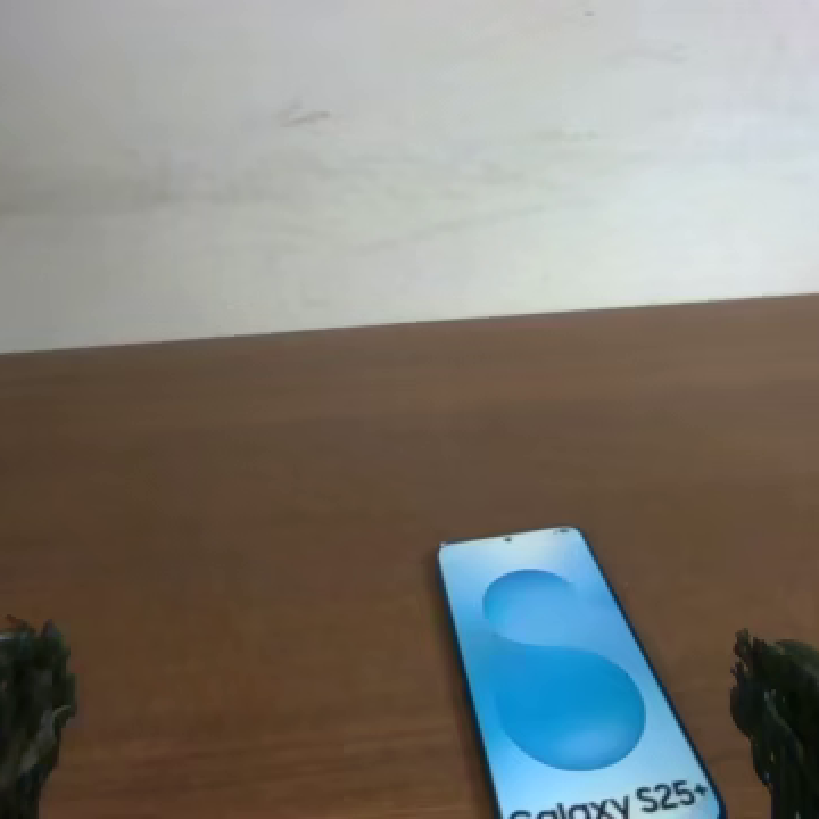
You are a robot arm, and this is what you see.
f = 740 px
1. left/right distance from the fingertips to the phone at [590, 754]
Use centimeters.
6.3 cm to the right, approximately.
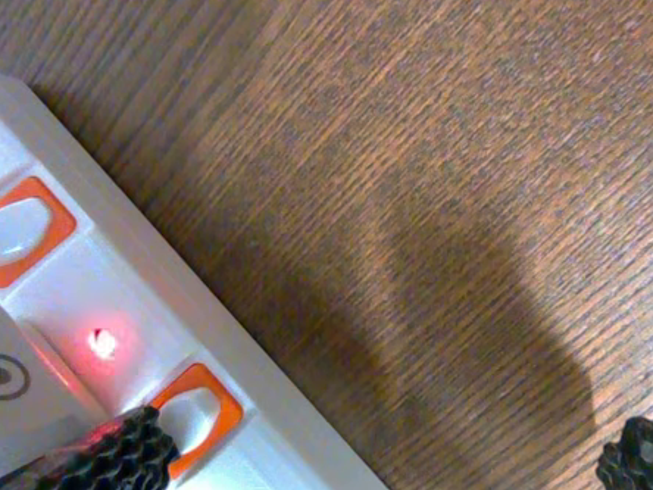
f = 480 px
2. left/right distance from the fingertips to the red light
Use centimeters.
6.1 cm to the left, approximately.
